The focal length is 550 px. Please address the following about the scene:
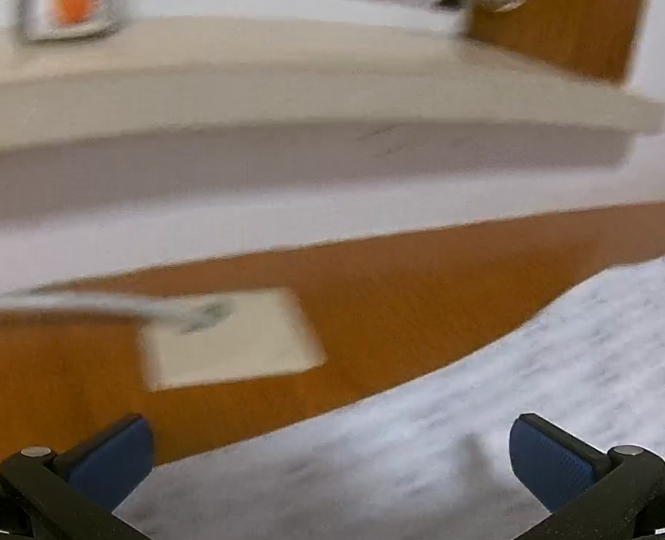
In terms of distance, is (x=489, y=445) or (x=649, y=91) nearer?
(x=489, y=445)

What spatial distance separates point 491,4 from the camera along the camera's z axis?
0.360m

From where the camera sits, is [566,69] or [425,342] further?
[566,69]

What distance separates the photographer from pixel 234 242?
280mm

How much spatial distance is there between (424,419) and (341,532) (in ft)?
0.186

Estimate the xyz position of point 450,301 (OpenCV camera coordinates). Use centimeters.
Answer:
(6.0, 1.6, 27.6)

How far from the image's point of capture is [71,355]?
203 mm

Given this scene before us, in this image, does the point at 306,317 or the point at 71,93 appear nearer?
the point at 71,93

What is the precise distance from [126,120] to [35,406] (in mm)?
109

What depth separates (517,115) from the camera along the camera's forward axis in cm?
28.4

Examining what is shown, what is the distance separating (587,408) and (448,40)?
0.271 m

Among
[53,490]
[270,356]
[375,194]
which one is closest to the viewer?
[53,490]

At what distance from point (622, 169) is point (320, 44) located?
0.322 meters

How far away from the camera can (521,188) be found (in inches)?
14.80

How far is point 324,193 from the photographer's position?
29.4 cm

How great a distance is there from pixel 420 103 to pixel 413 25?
0.165 m

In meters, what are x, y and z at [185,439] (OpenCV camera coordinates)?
(-0.051, 0.058, 0.180)

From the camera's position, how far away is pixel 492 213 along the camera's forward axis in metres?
0.369

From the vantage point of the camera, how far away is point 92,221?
23.5 cm

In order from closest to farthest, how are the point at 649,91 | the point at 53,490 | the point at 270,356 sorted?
the point at 53,490 < the point at 270,356 < the point at 649,91

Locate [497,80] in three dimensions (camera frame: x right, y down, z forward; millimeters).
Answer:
(85, -98, 264)

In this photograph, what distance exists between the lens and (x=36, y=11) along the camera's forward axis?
18.8 cm

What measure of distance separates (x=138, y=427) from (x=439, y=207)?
0.256m
